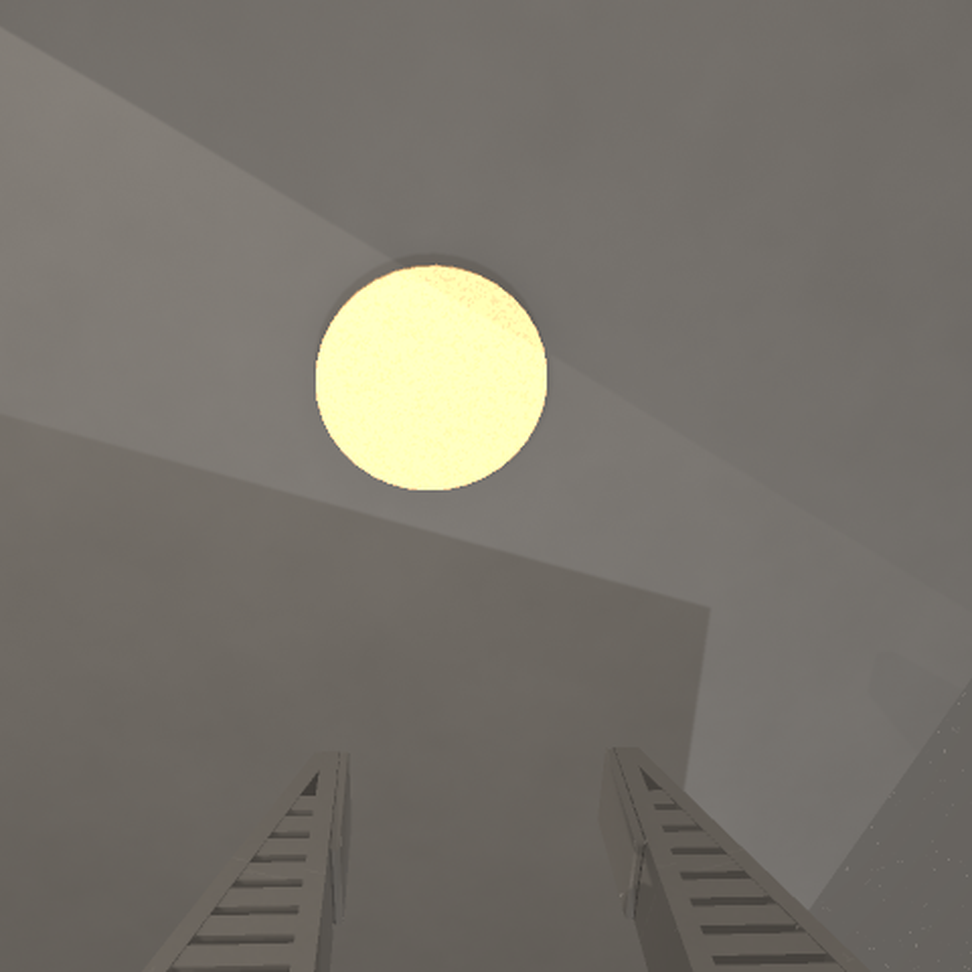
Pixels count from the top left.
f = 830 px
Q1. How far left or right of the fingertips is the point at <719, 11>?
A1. right 98 millimeters

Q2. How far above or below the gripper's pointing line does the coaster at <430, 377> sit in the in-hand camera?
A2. up 3 millimeters

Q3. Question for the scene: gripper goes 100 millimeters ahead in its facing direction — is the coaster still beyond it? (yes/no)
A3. yes

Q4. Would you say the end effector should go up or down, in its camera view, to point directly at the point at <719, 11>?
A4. up

